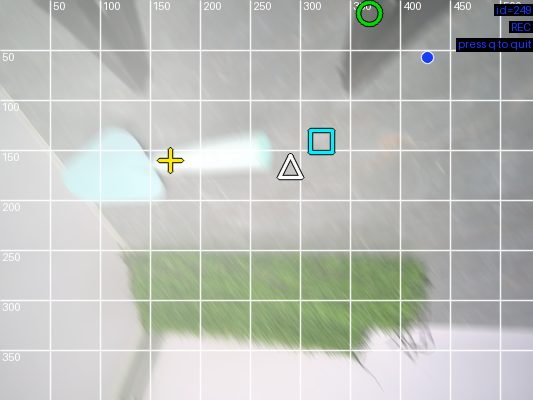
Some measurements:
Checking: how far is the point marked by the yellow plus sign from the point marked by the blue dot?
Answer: The real-world distance between the point marked by the yellow plus sign and the point marked by the blue dot is approximately 19.2 cm.
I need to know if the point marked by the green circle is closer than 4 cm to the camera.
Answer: no
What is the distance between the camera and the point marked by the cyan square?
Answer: The camera depth at the point marked by the cyan square is 18.7 cm.
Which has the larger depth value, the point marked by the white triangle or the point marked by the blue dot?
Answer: Comparing how far the point marked by the white triangle and the point marked by the blue dot are from the camera, the farther is the point marked by the white triangle.
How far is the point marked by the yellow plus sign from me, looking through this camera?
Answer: Along the camera's viewing axis, the point marked by the yellow plus sign is 18.5 cm out.
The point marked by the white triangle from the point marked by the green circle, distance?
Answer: The Euclidean distance from the point marked by the white triangle to the point marked by the green circle measures 12.3 cm.
